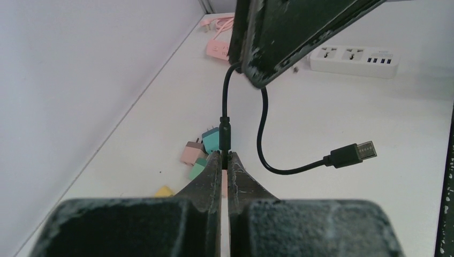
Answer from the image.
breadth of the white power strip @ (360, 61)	6 cm
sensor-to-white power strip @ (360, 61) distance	43 cm
